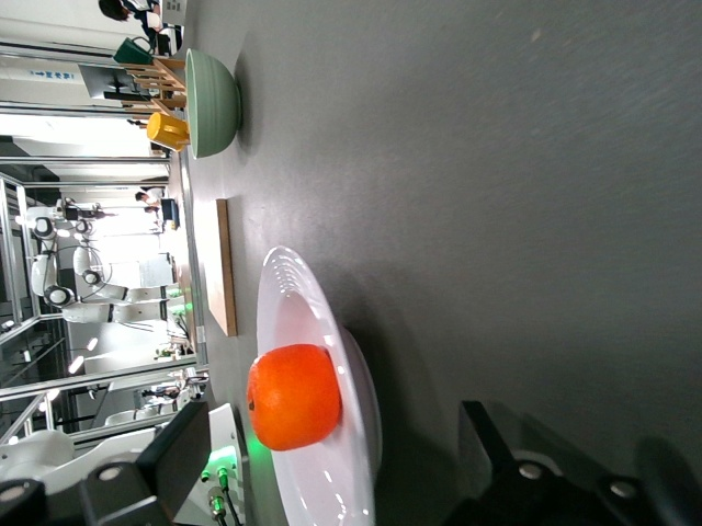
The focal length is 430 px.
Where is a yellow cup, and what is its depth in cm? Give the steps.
Location: (167, 130)
Opposite edges: (164, 145), (174, 117)
Apparent size = sqrt((174 - 164)**2 + (145 - 117)**2) = 30 px
Actual size ~ 6.6 cm
Distance = focal length * actual size / apparent size = 430 * 6.6 / 30 = 94.6 cm
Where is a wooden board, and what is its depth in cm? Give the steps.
Location: (217, 252)
Opposite edges: (214, 217), (224, 332)
Apparent size = sqrt((224 - 214)**2 + (332 - 217)**2) = 115 px
Actual size ~ 20.6 cm
Distance = focal length * actual size / apparent size = 430 * 20.6 / 115 = 77.0 cm
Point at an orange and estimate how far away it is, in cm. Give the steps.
Location: (293, 397)
Opposite edges: (282, 348), (303, 445)
Apparent size = sqrt((303 - 282)**2 + (445 - 348)**2) = 99 px
Actual size ~ 6.1 cm
Distance = focal length * actual size / apparent size = 430 * 6.1 / 99 = 26.5 cm
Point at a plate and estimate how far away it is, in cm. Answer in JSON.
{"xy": [325, 477], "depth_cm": 29.9}
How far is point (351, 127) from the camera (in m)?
0.25
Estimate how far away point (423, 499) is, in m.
0.21
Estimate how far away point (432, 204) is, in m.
0.18
